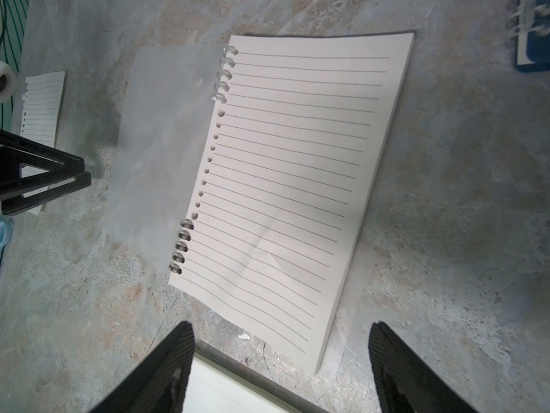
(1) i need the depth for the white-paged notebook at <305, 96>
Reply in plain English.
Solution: Roughly 18.0 centimetres.
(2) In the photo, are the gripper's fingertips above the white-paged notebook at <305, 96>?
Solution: No.
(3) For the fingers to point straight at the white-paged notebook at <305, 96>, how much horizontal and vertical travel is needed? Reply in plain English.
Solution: It needs 2.0 centimetres right and 7.7 centimetres up.
